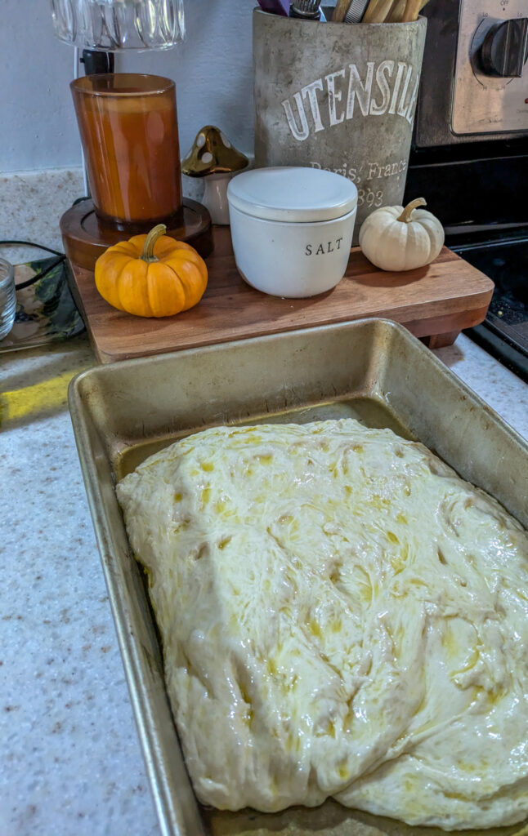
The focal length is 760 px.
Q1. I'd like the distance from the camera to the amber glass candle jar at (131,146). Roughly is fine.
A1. around 57 centimeters

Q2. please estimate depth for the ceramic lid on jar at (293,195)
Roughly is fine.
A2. around 56 centimeters

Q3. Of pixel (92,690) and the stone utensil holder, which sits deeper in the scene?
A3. the stone utensil holder

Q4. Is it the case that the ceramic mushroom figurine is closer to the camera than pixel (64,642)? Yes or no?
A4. no

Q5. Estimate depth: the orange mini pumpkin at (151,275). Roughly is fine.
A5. around 56 centimeters

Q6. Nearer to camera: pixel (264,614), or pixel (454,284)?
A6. pixel (264,614)

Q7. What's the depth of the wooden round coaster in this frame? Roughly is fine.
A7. around 61 centimeters

